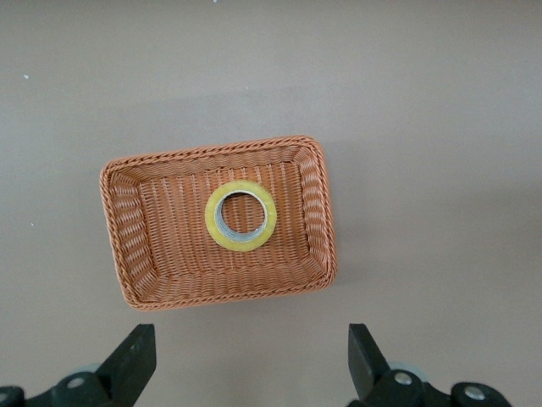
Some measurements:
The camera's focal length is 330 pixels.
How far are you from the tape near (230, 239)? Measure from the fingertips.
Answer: 36.4 cm.
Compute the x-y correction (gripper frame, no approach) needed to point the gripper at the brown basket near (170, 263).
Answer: 17.1 cm to the left / 7.2 cm down.
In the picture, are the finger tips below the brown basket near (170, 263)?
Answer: Yes.
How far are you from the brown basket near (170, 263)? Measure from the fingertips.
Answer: 44.5 cm.
